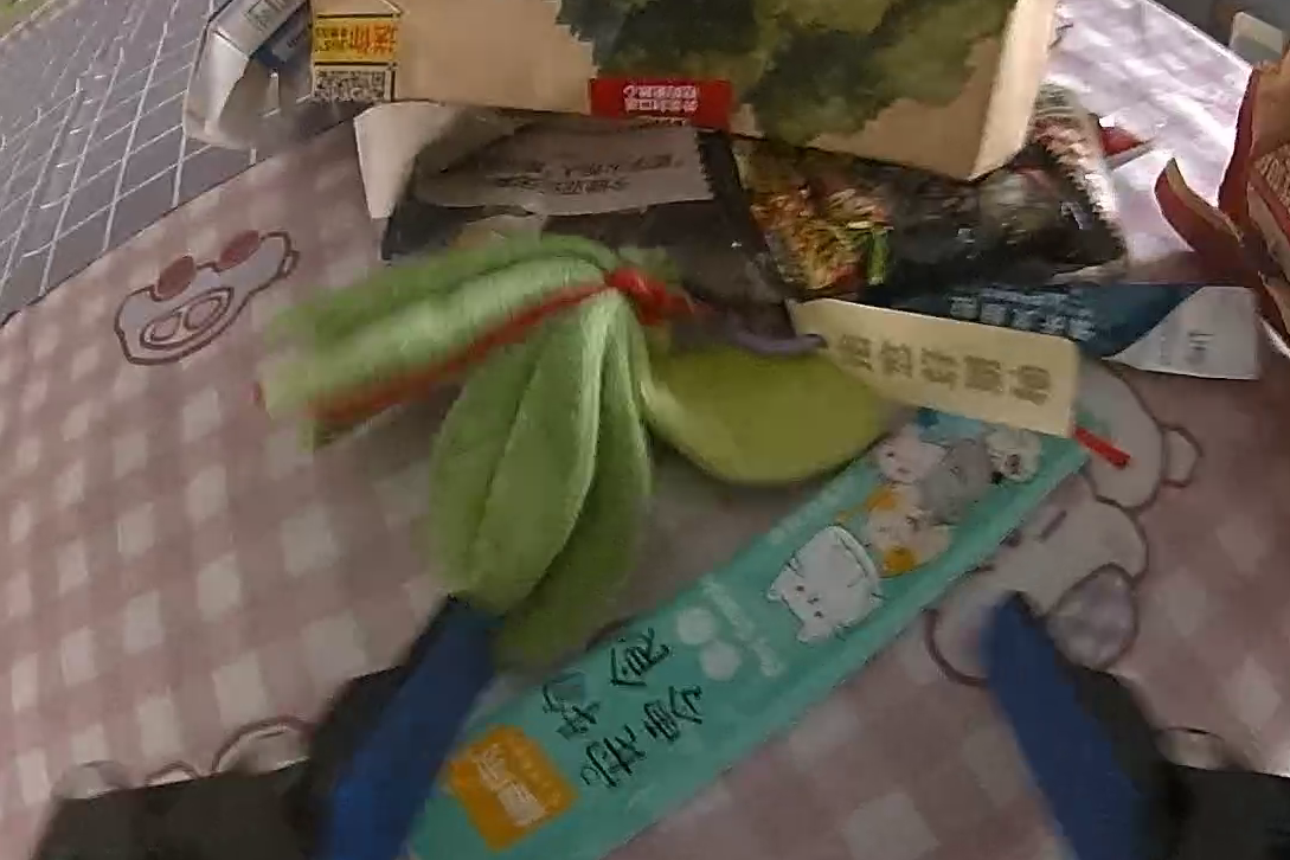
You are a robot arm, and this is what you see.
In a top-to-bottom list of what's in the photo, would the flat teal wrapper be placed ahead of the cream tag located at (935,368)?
No
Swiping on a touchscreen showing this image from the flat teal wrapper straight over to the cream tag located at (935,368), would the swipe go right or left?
Right
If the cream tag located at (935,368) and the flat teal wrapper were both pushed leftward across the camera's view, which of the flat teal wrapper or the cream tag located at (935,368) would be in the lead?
The flat teal wrapper
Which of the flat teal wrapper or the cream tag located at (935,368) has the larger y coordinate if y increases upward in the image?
The cream tag
